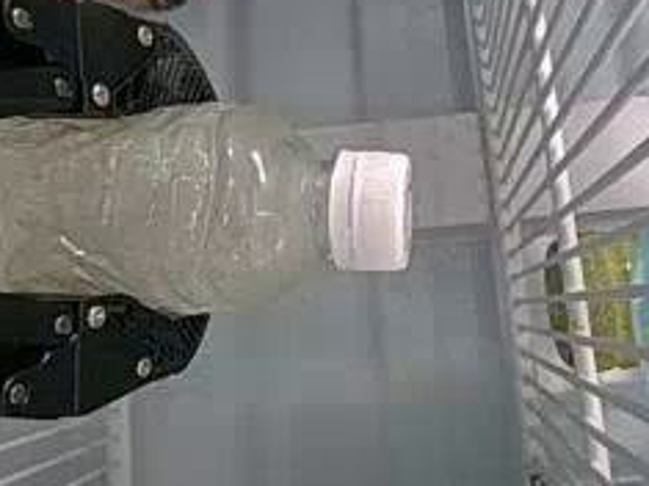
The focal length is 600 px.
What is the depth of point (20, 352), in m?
0.118
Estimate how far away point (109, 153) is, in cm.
13.1
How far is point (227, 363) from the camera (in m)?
0.438
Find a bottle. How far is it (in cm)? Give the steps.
Position in the image: (175, 205)
Opposite edges: (161, 109), (161, 310)
Size in the image = 310 - 109 = 201 px
Actual size ≈ 4.7 cm
Depth = focal length · actual size / size in the image = 600 · 4.7 / 201 = 14.0 cm
